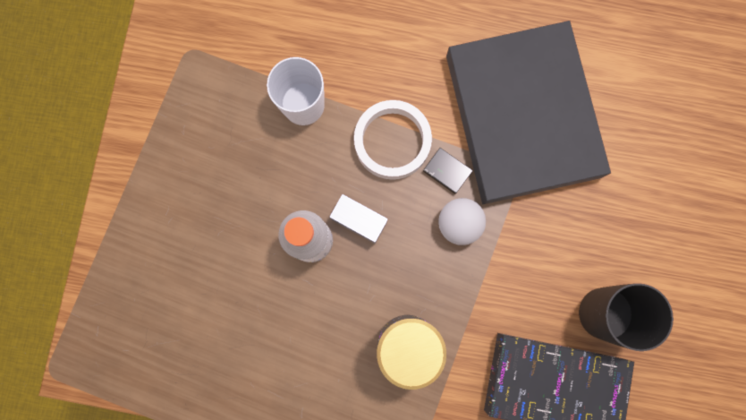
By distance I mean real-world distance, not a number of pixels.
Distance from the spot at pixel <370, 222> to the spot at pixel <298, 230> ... 11.8 centimetres
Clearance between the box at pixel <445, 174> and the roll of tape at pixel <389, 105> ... 0.5 centimetres
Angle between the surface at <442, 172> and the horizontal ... 0 degrees
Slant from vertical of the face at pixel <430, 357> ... 90 degrees
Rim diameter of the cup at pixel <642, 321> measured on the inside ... 6.8 centimetres
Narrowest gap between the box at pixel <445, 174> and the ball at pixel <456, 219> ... 1.3 centimetres
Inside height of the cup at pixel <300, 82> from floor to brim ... 7.6 centimetres
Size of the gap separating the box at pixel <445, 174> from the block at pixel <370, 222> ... 7.9 centimetres
